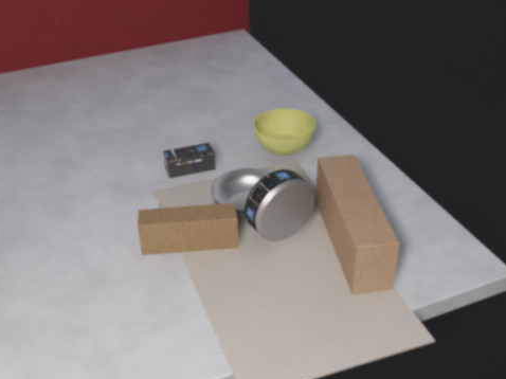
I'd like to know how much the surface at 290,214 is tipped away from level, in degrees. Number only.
90
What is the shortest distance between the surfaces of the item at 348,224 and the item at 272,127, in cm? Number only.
10
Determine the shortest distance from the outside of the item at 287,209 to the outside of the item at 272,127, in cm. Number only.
12
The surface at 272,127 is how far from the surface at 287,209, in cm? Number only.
25
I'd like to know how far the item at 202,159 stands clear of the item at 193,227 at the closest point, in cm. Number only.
13
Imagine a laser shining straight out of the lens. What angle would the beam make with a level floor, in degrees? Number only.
35
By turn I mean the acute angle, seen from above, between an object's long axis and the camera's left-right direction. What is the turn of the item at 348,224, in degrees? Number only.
81
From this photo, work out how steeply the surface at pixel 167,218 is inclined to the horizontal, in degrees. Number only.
2
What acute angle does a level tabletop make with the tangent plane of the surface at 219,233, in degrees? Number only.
90
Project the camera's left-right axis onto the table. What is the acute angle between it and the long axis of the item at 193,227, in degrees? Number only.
6
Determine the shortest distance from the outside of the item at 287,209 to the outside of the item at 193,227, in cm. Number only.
1
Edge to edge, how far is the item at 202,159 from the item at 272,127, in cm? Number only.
7
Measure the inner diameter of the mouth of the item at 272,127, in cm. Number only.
9
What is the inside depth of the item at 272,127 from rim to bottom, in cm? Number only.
3
